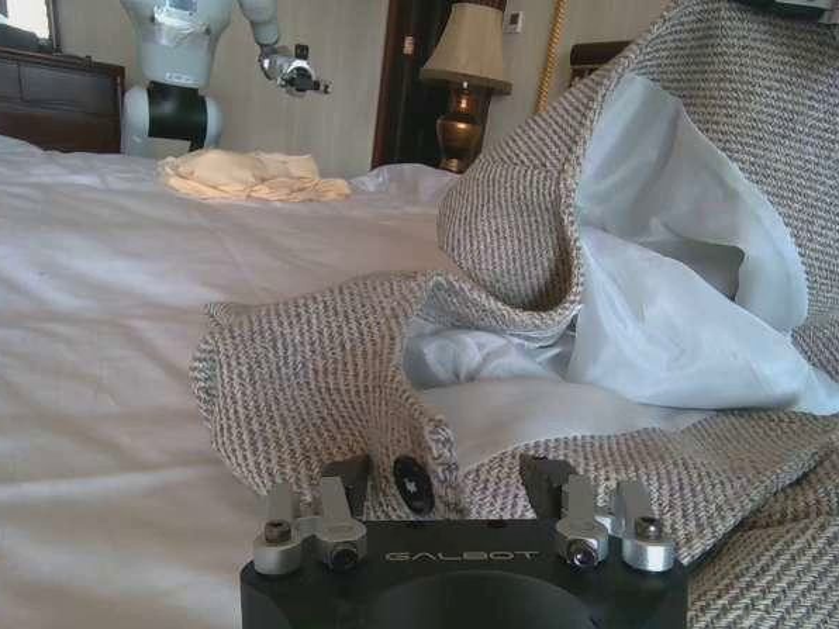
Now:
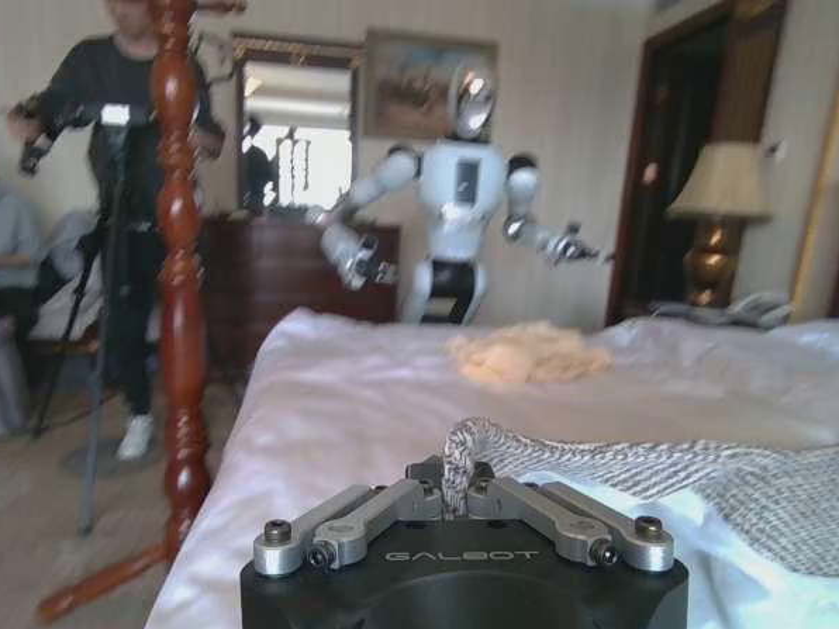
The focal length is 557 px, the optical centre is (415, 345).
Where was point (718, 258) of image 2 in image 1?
[467, 125]
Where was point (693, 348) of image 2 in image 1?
[430, 185]
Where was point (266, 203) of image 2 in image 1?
out of view
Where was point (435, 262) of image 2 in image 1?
[153, 86]
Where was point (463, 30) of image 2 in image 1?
out of view
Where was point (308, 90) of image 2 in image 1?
out of view
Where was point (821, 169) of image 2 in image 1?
[551, 40]
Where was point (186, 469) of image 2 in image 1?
out of view
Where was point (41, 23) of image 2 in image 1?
out of view
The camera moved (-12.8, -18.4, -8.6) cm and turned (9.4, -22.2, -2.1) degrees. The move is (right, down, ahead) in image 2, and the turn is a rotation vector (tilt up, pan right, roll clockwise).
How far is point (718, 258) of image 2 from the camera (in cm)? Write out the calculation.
In image 1: (467, 125)
Lens distortion: small
Without the rotation = (467, 125) rotated by (-9.4, 22.2, 2.1) degrees = (704, 213)
Parallax in y = 213 - 258 = -45 px
Pixels from centre = 213 - 345 = -132 px
Depth = (focal length * move down - pixels from centre * move ahead) / parallax = (557 * (-18.4) - (-132) * (-8.6)) / (-45) = (-10248.8 - 1135.2) / (-45) = -11384 / (-45) = 253.0 cm
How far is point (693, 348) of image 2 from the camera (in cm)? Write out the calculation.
In image 1: (430, 185)
Lens distortion: small
Without the rotation = (430, 185) rotated by (-9.4, 22.2, 2.1) degrees = (661, 276)
Parallax in y = 276 - 348 = -72 px
Pixels from centre = 276 - 345 = -69 px
Depth = (focal length * move down - pixels from centre * move ahead) / parallax = (557 * (-18.4) - (-69) * (-8.6)) / (-72) = (-10248.8 - 593.4) / (-72) = -10842.2 / (-72) = 150.6 cm
